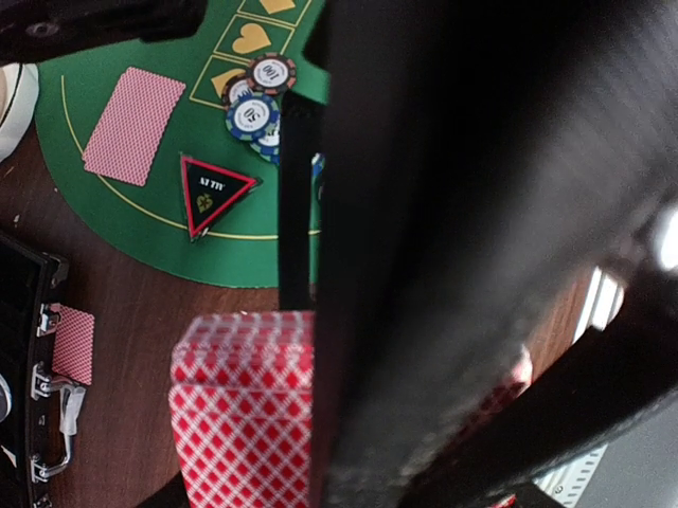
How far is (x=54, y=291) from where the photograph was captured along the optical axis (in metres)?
0.21

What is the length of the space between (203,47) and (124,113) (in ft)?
0.28

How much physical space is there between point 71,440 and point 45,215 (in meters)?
0.20

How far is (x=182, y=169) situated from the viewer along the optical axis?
233mm

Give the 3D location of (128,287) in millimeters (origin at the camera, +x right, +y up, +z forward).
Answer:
(-171, -18, 241)

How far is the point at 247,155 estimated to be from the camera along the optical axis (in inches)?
9.75

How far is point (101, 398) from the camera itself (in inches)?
9.42

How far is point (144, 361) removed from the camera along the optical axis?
0.801 feet

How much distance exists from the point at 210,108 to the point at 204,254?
0.371 ft

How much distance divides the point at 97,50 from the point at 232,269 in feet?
0.80

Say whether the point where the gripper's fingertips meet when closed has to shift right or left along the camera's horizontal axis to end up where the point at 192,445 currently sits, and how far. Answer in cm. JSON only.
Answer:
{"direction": "left", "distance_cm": 2.8}

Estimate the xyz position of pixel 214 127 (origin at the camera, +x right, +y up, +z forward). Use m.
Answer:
(-0.101, 0.104, 0.244)

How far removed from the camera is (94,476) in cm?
23.8

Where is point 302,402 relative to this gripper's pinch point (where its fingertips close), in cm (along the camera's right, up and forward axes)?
(-0.8, 3.1, -4.1)

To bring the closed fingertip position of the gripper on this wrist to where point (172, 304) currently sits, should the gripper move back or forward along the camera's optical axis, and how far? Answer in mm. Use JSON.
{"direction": "forward", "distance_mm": 153}

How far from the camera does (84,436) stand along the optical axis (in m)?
0.24

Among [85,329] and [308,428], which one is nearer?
[308,428]

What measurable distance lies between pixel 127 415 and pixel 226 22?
341 mm

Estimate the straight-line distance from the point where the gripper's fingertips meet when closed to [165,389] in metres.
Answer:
0.22

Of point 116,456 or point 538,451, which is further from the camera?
point 116,456

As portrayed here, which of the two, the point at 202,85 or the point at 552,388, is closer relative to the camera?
the point at 552,388

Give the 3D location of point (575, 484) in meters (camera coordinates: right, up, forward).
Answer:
(0.261, -0.252, 0.298)

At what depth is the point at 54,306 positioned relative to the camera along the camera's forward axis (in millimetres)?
211

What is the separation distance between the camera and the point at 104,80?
229 mm

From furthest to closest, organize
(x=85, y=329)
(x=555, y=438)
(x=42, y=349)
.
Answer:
(x=85, y=329) → (x=42, y=349) → (x=555, y=438)

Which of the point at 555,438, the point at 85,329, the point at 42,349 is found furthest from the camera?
the point at 85,329

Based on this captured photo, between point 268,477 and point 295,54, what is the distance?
28.5cm
